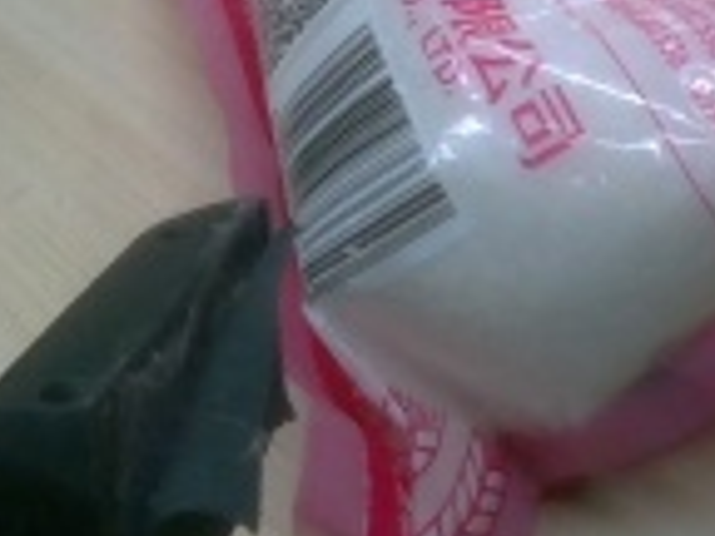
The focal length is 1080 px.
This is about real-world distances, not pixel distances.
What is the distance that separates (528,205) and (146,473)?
57 millimetres

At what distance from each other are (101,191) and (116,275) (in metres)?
0.107

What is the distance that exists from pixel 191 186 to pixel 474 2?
77mm

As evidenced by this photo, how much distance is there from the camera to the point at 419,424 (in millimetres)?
127

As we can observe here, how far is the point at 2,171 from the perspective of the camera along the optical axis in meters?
0.196

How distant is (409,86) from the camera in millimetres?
124

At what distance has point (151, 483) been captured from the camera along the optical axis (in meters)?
0.076

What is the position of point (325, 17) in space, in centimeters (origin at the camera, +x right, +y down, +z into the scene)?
(-0.4, -3.2, 13.8)

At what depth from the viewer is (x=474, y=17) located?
0.123 meters

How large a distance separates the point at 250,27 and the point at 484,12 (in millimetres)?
70

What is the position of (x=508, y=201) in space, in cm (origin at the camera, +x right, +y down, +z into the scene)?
(1.7, -0.7, 11.7)

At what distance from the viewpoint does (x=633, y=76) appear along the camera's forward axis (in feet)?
0.378

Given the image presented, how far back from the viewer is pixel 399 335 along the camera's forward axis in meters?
0.125

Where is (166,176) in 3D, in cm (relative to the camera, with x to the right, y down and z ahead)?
(-3.1, -1.6, 19.0)

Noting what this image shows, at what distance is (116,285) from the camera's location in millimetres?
84

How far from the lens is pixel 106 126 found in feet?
0.649

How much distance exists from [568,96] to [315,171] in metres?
0.032

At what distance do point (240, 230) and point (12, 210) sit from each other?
4.32 inches
